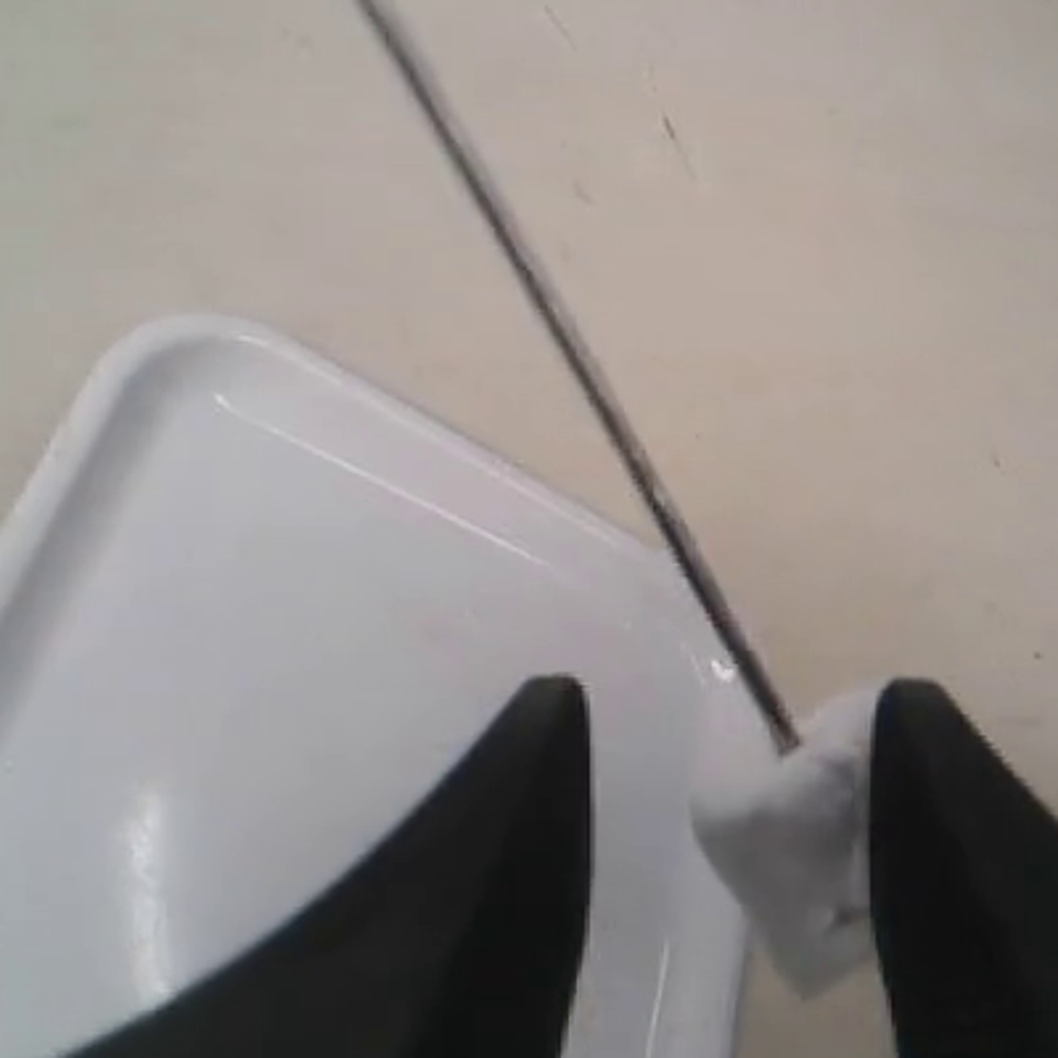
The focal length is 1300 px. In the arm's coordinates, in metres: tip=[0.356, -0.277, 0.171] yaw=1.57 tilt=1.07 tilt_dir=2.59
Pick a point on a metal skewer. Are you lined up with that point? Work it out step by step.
Metal skewer: pixel (636, 466)
Where the gripper would land if lowered vertically: (31, 938)
Error right in the picture ≈ 0.135 m
Error up in the picture ≈ 0.140 m
Picture right, in the arm's axes = (cos(yaw), sin(yaw)) = (cos(1.57), sin(1.57)) = (0.001, 1.000)
Picture up, in the arm's axes = (-sin(yaw), cos(yaw)) = (-1.000, 0.001)
Move = error right × picture right + error up × picture up = 0.135 × (0.001, 1.000) + 0.140 × (-1.000, 0.001) = (-0.140, 0.135) m
Target = tip + move = (0.356, -0.277) + (-0.140, 0.135) = (0.216, -0.142) m
Length of the move = √((-0.140)² + 0.135²) = 0.194 m
Lined up (within 0.02 m)? 0.194 ≥ 0.02, so no
